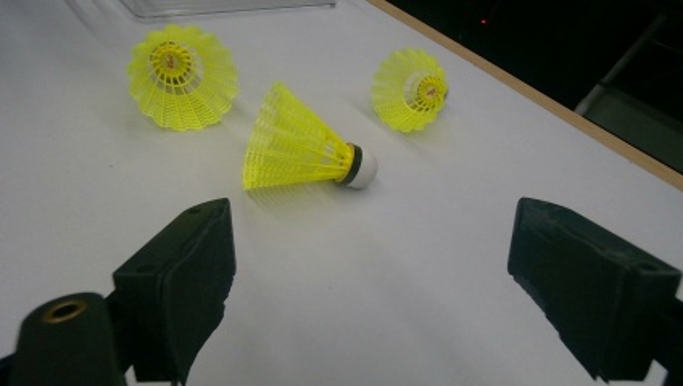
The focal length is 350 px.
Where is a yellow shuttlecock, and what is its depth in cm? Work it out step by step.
Position in the image: (181, 68)
Endpoints: (182, 28), (182, 129)
Apparent size = 129 - 28 = 101 px
Real size: about 6.3 cm
Distance = focal length * real size / apparent size = 350 * 6.3 / 101 = 21.8 cm
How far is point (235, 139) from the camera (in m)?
0.24
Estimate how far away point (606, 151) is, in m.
0.36
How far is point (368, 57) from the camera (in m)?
0.38
